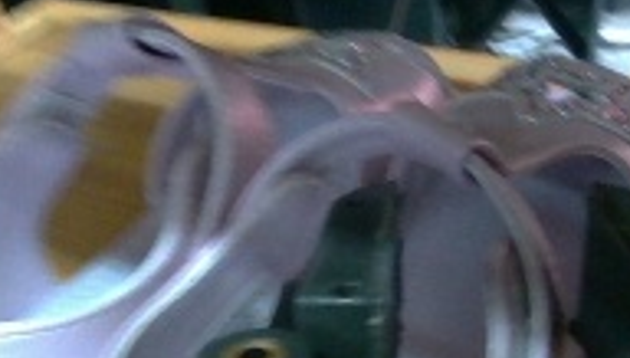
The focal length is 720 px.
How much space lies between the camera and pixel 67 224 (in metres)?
0.23

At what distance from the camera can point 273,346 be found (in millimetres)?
72

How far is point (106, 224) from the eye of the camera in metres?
0.23

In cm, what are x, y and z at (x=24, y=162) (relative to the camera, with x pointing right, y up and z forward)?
(-5.7, 0.3, 15.3)

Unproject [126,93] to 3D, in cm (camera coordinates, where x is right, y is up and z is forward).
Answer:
(-7.3, 3.4, 30.0)

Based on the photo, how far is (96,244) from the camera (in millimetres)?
225

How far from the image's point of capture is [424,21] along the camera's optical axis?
166.8 centimetres

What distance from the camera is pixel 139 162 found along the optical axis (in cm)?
25.9

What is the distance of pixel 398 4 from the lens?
1.65 m

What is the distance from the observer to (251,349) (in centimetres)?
7.2

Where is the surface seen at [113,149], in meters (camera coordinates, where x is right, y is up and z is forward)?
(-0.070, 0.010, 0.268)

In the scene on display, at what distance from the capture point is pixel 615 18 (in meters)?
2.01
